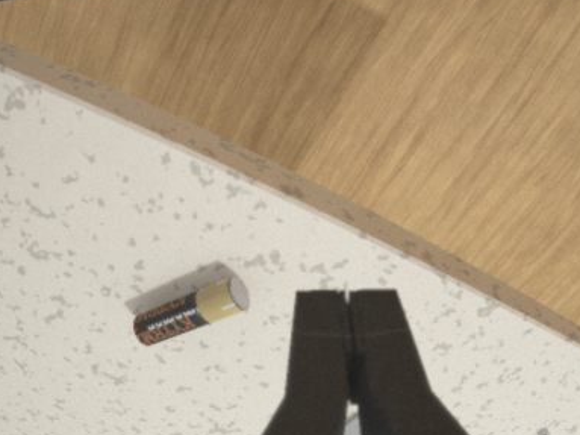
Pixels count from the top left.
Can you tell how far the battery at 193,311 is from the camera?
[A] 88.6 cm [B] 21.3 cm [C] 180.6 cm [D] 43.5 cm
B
What's the depth to the spot at pixel 424,106?
[A] 86.9 cm [B] 169.6 cm
A
What is the depth value of the spot at pixel 211,9?
[A] 375.2 cm [B] 172.1 cm [C] 78.9 cm
C
Can you tell if the spot at pixel 53,3 is more than 150 cm away from the camera?
[A] No [B] Yes
A
From the camera's point of view, how much farther is the spot at pixel 140,387 than the spot at pixel 141,250?
[A] 9.2 cm [B] 13.9 cm [C] 4.0 cm [D] 6.1 cm
D
Let me know the depth of the spot at pixel 99,155.
[A] 19.0 cm [B] 77.5 cm [C] 48.5 cm [D] 30.4 cm
A
